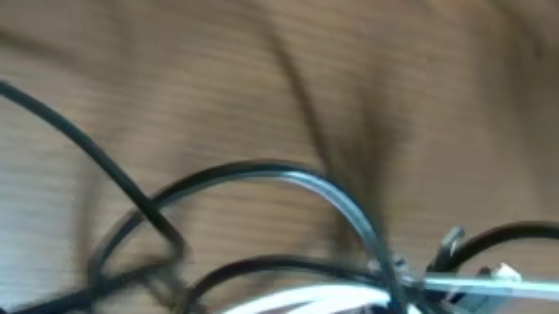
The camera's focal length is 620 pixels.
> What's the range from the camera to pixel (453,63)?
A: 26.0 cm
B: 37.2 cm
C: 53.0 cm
A
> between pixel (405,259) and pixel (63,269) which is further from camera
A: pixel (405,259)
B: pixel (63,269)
A
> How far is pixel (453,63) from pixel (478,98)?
2.3 cm
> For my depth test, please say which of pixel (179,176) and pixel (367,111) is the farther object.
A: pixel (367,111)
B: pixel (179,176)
A
